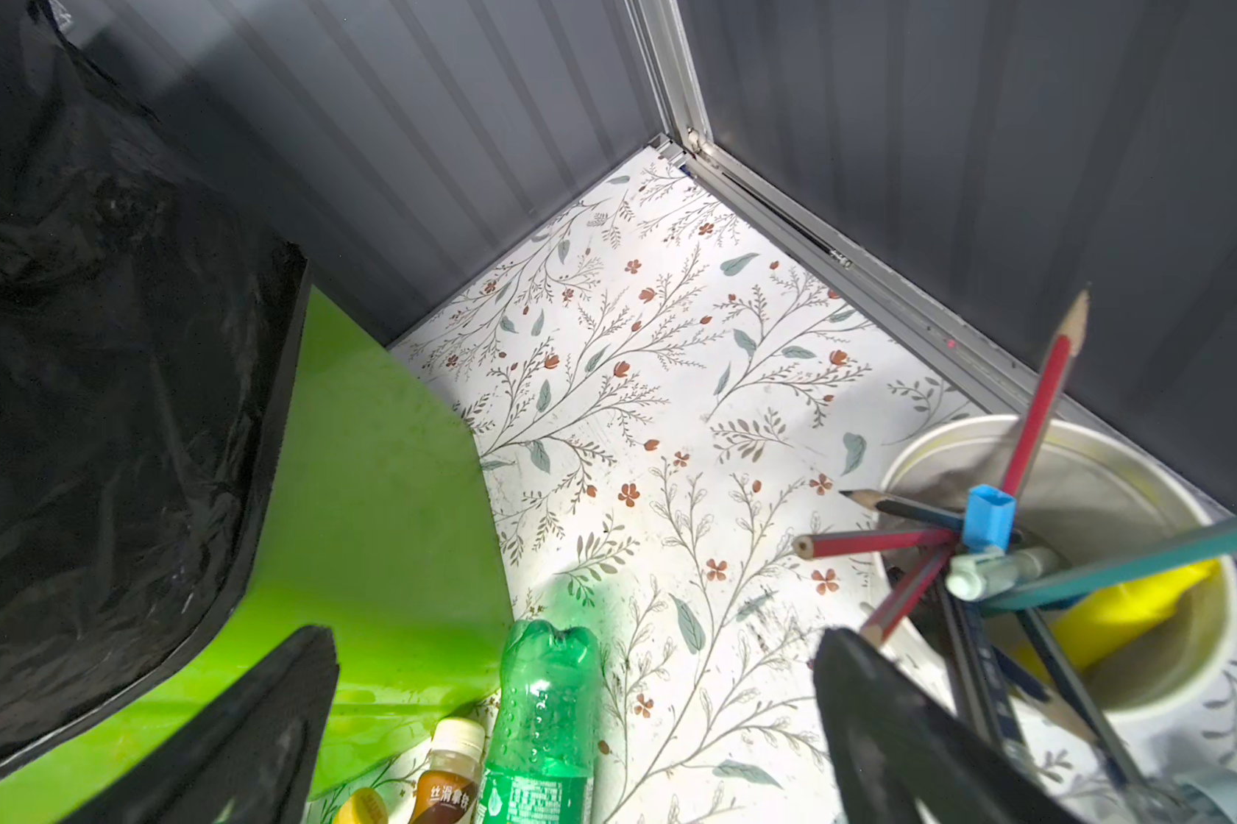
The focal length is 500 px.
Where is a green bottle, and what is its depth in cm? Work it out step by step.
Position in the image: (544, 733)
Edge pixels: (497, 720), (596, 730)
Size in the image = √((596 - 497)² + (730 - 720)²) = 100 px
True size ≈ 5.5 cm
Depth = focal length · true size / size in the image = 500 · 5.5 / 100 = 27.5 cm
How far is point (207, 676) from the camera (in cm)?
17.9
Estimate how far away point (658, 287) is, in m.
0.454
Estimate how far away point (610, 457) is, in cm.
39.0
